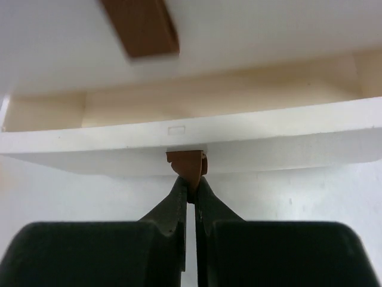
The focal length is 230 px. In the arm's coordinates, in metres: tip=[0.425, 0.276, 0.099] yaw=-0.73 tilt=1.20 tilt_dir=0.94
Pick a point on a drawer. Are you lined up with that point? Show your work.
Drawer: pixel (268, 134)
Where the gripper would land if lowered straight down: (189, 183)
Offset right in the image ≈ 0.047 m
Offset up in the image ≈ 0.010 m
Image right, in the arm's axes = (cos(yaw), sin(yaw)) = (cos(-0.73), sin(-0.73)) = (0.745, -0.667)
Image up, in the arm's axes = (-sin(yaw), cos(yaw)) = (0.667, 0.745)
Move = offset right * image right + offset up * image up = 0.047 * (0.745, -0.667) + 0.010 * (0.667, 0.745) = (0.042, -0.024) m
Goal = tip + move = (0.425, 0.276) + (0.042, -0.024) = (0.467, 0.252) m
Length of the move = sqrt(0.042^2 + (-0.024)^2) = 0.048 m
Lined up (within 0.02 m)? 0.048 >= 0.02, so no
